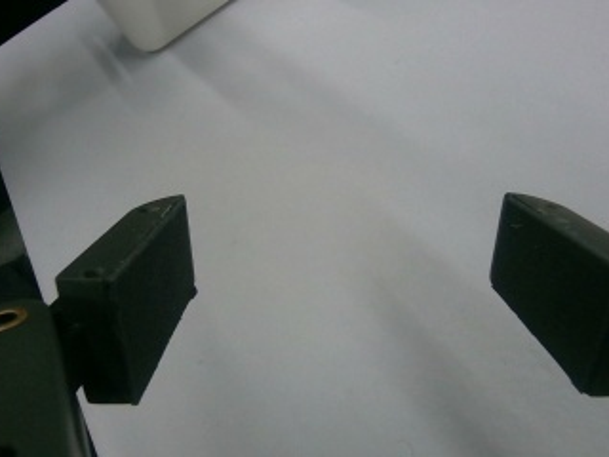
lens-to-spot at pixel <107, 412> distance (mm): 185
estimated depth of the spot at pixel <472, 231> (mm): 176
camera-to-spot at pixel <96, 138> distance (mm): 306
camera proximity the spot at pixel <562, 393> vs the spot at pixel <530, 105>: spot at pixel <562, 393>
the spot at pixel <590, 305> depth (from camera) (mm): 71
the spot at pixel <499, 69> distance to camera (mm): 220
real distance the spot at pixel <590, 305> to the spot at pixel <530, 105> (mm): 162
